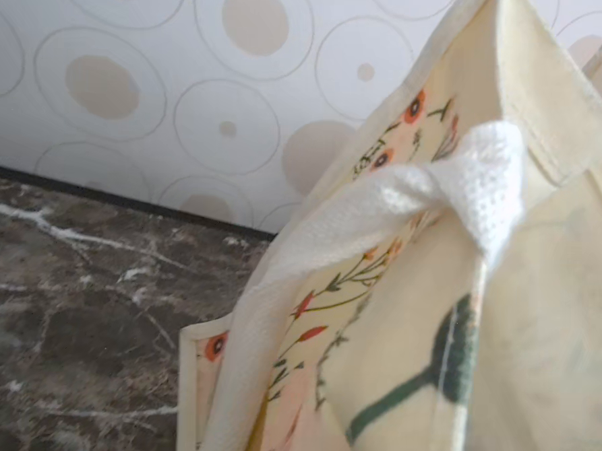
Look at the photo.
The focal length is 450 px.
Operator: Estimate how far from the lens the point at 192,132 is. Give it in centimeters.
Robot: The camera is 53.9cm from the point at 192,132.
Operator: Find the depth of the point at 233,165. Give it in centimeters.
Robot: Maybe 56.3cm.
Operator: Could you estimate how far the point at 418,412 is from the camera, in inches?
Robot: It's roughly 2.7in from the lens.
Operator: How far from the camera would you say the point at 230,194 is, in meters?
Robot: Close to 0.585m.
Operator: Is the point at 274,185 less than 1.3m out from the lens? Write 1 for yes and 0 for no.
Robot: 1
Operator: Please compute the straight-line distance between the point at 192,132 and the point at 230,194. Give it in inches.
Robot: 3.1in or so.
